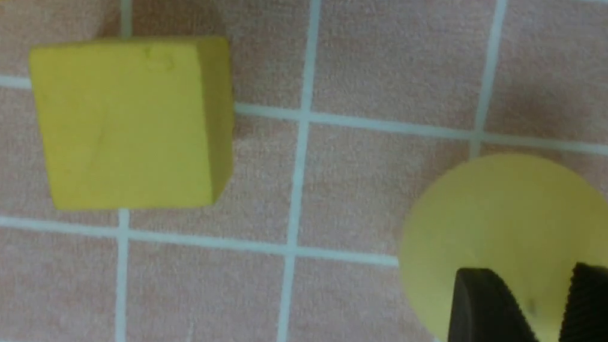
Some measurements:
the spot at pixel (533, 50) depth:
14.1 cm
depth reading for the spot at pixel (527, 34):
14.0 cm
the spot at pixel (335, 288) depth estimate:
16.0 cm
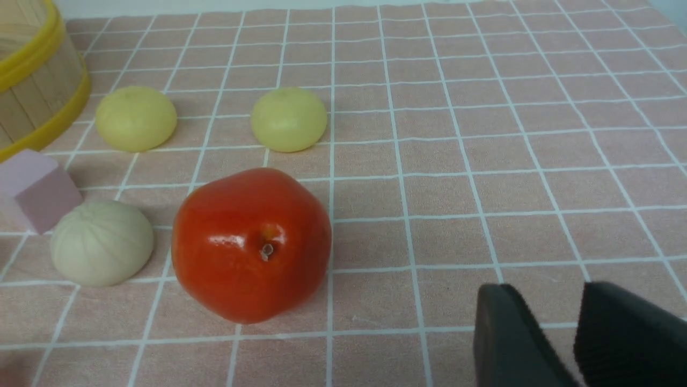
the spot at pixel (159, 272) depth:
28.8 cm
depth reading for the spot at pixel (13, 371):
24.6 cm
the spot at pixel (574, 289) depth estimate:
27.2 cm
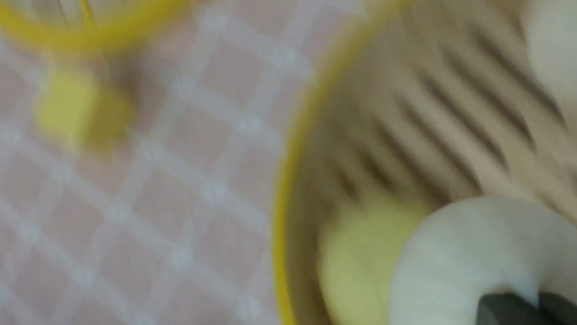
the spot at pixel (12, 274) depth:
35.5 cm
depth reading for the spot at pixel (49, 205):
35.5 cm
the spot at pixel (247, 287) depth estimate:
29.3 cm
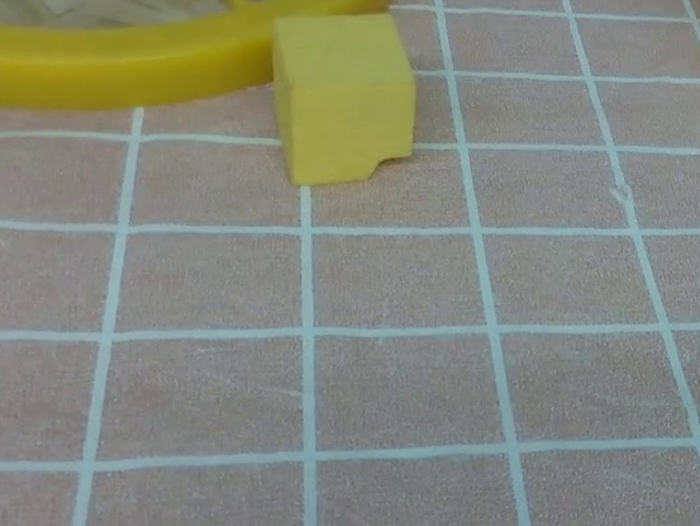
the spot at pixel (608, 403) depth:
30.5 cm
depth reading for the spot at pixel (686, 484):
28.5 cm
the spot at pixel (279, 152) depth estimate:
37.4 cm
